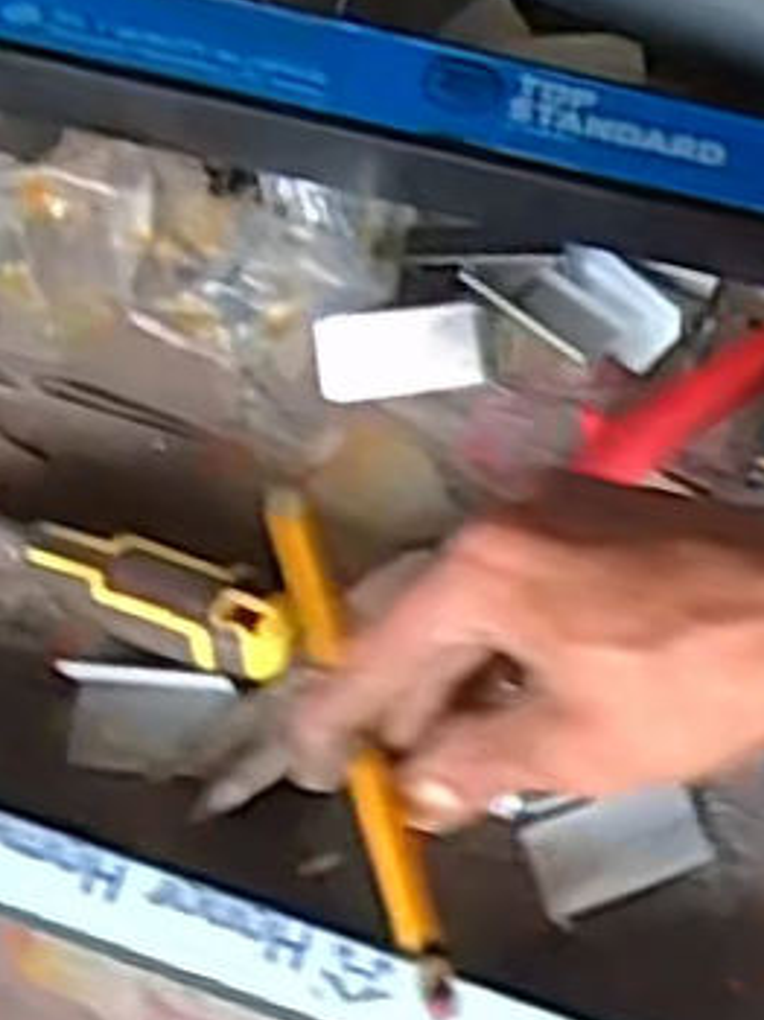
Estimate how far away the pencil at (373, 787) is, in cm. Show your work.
Opposite edges: (277, 491), (445, 1014)
True size parallel to the image plane: about 13.4 cm
Apparent size = sqrt((445 - 277)^2 + (1014 - 491)^2) = 549 px
Focal length: about 1870 px
Depth = focal length * true size / apparent size = 1870 * 13.4 / 549 = 45.6 cm
